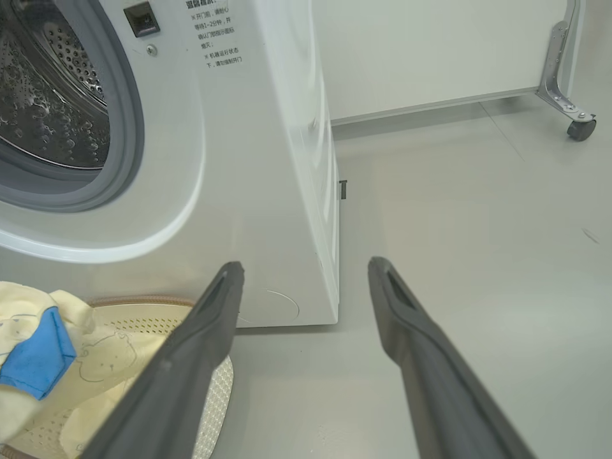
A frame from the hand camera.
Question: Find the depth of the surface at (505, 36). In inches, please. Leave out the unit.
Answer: 30.3

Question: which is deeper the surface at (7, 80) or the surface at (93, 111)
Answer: surface at (93, 111)

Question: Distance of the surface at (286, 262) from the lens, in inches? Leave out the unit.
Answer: 16.0

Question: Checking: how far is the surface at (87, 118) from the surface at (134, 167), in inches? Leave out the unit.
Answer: 15.2

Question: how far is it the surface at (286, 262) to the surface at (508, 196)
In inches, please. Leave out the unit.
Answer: 21.4

